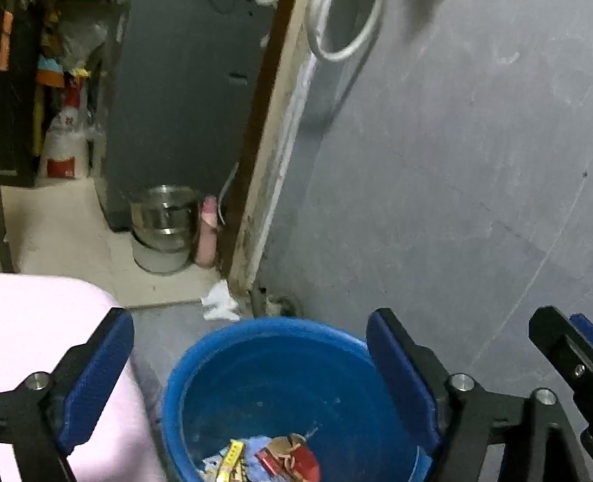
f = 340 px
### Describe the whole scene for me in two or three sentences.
A blue bucket with some colorful wrappers and scraps at the bottom sits against a grey wall, with dark gripper fingers with blue pads in the foreground. A pale pink surface is on the left. Behind it, a doorway opens onto a lighter floor with metal containers, a pink bottle and some bags.

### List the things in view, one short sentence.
Blue bucket with wrappers and scraps, gripper fingers, pale pink surface, metal containers, pink bottle, white crumpled scrap, bags, door frame and grey wall.

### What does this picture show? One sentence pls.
A gripper's view of a blue bucket holding some trash, next to a grey wall and a doorway.

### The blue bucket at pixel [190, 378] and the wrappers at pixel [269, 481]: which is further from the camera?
wrappers

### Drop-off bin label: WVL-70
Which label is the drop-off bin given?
WVL-70

